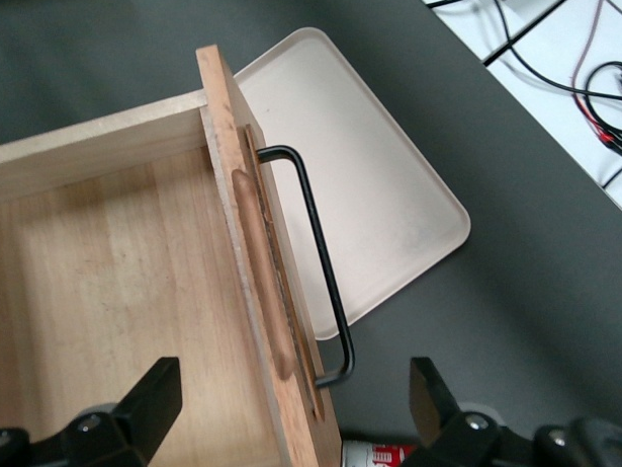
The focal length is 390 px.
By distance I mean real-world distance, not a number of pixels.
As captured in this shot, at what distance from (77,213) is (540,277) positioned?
0.537 metres

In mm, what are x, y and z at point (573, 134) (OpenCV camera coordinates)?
(360, -136, 524)

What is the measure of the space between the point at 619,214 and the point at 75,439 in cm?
62.3

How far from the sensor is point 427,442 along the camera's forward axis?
4.56 inches

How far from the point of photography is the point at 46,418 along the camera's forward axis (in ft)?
1.051

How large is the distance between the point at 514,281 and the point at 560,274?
0.198ft

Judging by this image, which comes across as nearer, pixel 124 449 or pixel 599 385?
pixel 124 449

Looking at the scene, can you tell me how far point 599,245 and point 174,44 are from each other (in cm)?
66.8

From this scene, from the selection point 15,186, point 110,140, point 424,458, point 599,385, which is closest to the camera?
point 424,458

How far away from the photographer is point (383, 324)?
51.9cm

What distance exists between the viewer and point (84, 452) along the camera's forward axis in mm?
87

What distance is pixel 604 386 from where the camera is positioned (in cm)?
48.4

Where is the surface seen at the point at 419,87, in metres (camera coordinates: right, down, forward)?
(0.153, -0.207, 0.547)

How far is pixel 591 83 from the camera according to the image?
528 mm

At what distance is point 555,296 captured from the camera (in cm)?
50.0

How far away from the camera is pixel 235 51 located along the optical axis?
22.87 inches

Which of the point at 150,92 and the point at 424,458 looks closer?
the point at 424,458

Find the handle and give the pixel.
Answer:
(325, 271)
